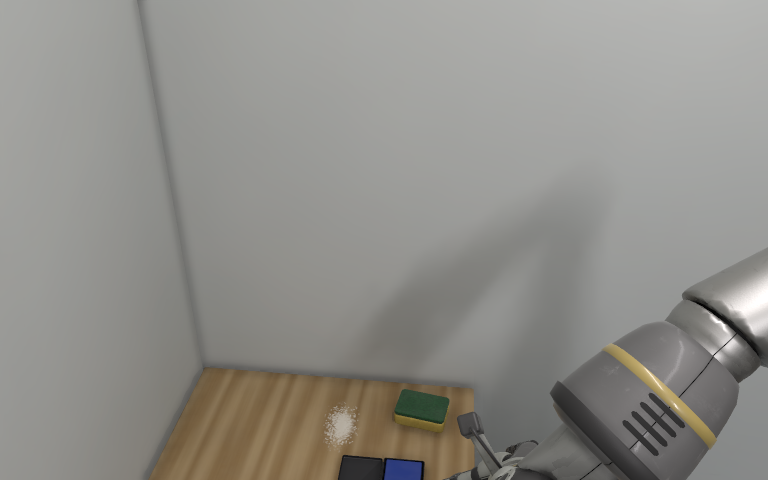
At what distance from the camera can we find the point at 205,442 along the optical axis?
1.199 metres

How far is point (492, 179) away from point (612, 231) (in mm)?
228

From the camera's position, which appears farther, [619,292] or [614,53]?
[619,292]

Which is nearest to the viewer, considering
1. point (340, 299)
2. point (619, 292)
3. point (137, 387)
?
point (137, 387)

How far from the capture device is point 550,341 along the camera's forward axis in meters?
1.257

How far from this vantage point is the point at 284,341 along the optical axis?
1.330 m

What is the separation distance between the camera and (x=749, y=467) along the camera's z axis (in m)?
1.368

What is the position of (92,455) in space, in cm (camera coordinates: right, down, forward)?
(-42.6, 31.5, 96.0)

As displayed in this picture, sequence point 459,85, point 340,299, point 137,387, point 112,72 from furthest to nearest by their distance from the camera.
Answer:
point 340,299 > point 137,387 > point 459,85 > point 112,72

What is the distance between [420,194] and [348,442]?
1.549ft

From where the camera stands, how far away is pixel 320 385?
1.328 metres

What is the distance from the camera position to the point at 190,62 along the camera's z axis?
1.052 metres

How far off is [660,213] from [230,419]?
33.85 inches

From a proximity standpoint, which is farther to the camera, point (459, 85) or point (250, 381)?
point (250, 381)

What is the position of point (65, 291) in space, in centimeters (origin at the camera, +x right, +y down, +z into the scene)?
(-41.9, 6.8, 86.5)

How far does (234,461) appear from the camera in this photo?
1163 millimetres

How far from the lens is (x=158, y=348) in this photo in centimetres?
116.5

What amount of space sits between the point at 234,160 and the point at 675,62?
2.357 feet

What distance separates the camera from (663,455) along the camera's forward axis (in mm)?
462

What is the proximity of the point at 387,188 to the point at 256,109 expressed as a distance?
254 mm

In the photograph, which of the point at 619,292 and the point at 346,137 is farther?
the point at 619,292

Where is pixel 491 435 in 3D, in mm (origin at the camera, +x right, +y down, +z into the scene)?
(229, 417, 1401)

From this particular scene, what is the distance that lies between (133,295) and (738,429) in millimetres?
1182
